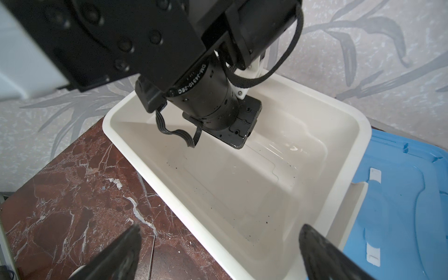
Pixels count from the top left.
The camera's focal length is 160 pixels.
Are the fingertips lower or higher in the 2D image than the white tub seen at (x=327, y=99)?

The fingertips are lower in the 2D image.

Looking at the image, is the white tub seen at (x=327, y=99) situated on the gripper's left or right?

I'm going with right.

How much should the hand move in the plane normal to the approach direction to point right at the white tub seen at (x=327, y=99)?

Move 0.153 metres to the right and 0.037 metres up.

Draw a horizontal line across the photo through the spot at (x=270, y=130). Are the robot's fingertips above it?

No.

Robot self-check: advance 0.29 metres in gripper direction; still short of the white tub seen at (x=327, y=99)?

No

